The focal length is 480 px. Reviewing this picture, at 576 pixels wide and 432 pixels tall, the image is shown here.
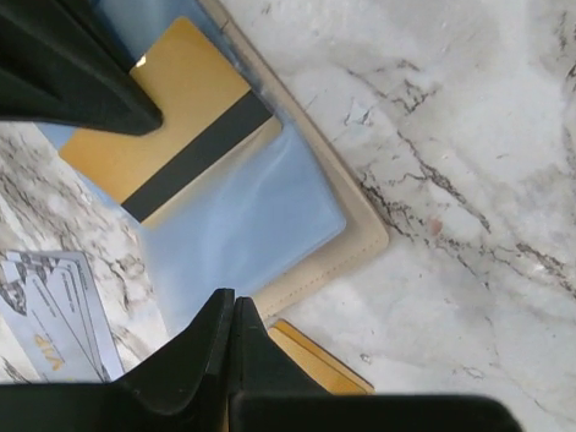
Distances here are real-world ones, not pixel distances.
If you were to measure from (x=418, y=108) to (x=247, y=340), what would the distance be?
0.107m

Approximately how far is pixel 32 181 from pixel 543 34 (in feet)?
0.756

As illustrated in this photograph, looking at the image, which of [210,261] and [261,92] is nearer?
[261,92]

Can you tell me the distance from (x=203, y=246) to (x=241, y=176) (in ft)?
0.127

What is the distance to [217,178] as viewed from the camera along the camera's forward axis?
0.201m

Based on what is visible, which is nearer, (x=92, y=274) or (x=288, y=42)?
(x=288, y=42)

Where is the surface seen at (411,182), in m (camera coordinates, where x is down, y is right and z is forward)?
(-0.012, 0.044, 0.179)

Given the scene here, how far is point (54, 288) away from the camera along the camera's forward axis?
0.262m

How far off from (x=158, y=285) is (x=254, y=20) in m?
0.129

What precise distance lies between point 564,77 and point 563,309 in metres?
0.080

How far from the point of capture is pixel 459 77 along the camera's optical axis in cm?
16.2

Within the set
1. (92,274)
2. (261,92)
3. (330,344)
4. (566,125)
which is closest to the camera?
(566,125)

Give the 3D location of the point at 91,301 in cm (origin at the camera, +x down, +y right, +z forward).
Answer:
(4.8, -11.0, 25.7)

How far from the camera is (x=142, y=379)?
79 mm

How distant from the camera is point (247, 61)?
0.182m

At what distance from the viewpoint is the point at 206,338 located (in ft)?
0.335

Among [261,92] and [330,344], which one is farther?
[330,344]

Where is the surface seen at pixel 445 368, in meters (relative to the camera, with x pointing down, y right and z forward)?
(0.064, 0.065, 0.199)

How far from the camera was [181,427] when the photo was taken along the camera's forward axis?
0.158ft

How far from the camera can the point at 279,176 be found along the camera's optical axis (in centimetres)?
19.2

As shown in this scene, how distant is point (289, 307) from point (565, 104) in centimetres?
12.8

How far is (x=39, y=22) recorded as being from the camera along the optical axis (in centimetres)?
13.6

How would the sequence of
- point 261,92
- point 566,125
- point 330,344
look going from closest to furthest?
point 566,125 → point 261,92 → point 330,344
